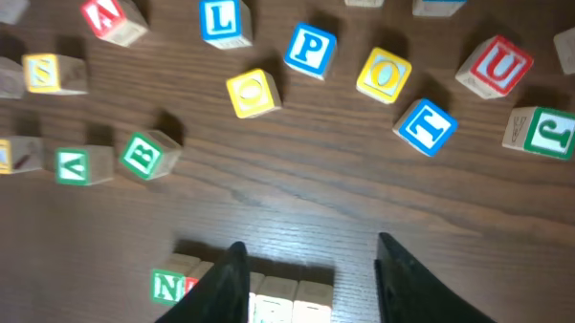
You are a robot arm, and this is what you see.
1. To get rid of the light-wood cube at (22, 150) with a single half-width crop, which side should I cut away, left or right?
left
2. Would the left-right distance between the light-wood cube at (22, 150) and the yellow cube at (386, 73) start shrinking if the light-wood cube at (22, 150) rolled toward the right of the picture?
yes
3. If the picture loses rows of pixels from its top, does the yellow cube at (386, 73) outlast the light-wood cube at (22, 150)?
no
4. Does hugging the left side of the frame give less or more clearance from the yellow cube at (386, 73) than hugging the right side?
more
